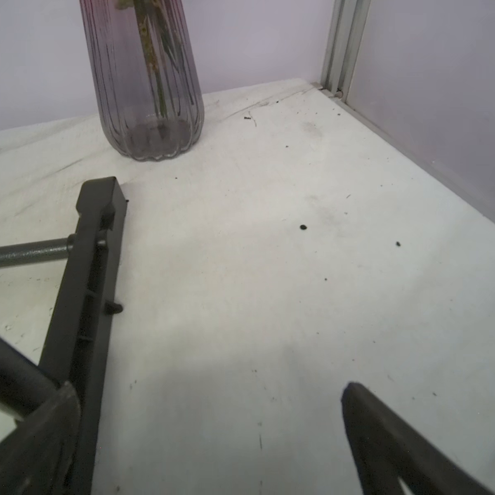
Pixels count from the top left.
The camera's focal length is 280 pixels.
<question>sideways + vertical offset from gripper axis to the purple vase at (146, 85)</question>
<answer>Left by 5.4 centimetres, up by 9.3 centimetres.</answer>
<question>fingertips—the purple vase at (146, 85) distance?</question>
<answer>23.1 centimetres.</answer>
